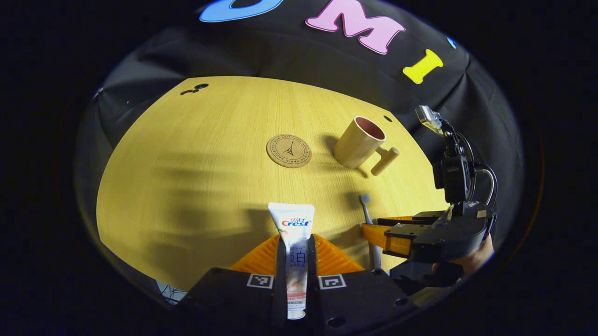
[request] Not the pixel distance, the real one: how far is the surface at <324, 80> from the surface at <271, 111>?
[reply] approximately 37.0 centimeters
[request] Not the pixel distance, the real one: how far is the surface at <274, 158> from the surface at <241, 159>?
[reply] approximately 5.8 centimeters
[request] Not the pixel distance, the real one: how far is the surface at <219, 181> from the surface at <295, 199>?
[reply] approximately 12.5 centimeters
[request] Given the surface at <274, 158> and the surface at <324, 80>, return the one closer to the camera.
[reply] the surface at <274, 158>
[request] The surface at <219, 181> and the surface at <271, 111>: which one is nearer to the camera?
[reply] the surface at <219, 181>
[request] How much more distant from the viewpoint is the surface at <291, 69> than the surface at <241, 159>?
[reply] approximately 22.6 centimeters
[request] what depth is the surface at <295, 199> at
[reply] approximately 23.1 centimeters
